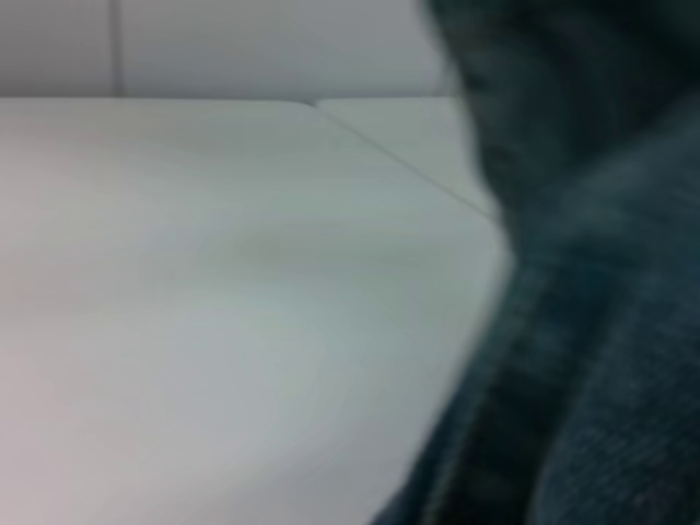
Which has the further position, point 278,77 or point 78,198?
point 278,77

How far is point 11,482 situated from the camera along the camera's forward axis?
8.75 inches

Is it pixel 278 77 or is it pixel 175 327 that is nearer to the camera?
pixel 175 327

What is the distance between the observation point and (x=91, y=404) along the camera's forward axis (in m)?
0.261

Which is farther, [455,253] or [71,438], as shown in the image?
[455,253]

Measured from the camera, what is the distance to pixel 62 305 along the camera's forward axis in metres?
0.318

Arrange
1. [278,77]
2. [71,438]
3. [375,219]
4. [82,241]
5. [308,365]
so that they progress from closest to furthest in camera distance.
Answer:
[71,438], [308,365], [82,241], [375,219], [278,77]

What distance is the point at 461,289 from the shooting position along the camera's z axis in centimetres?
39.5

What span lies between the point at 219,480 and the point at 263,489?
0.052ft

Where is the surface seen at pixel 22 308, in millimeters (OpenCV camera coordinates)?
(-155, 21, 310)

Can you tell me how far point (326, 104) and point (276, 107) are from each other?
6.6cm

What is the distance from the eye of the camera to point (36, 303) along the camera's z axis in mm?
315

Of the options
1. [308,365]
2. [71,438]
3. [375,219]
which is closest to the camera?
[71,438]

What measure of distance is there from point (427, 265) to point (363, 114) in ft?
1.123

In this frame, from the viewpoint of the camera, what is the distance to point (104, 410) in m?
0.259

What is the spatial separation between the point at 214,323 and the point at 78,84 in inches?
14.87

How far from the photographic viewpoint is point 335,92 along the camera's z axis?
73.4cm

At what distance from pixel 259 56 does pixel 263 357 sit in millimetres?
443

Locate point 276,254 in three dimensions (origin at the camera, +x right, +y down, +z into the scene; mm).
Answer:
(-49, -6, 398)

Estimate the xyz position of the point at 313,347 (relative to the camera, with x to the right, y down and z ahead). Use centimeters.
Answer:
(-2.1, 4.0, 31.8)

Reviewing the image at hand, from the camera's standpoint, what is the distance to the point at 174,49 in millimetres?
621

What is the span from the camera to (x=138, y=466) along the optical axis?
0.778ft

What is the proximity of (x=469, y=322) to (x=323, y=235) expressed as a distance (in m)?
0.120
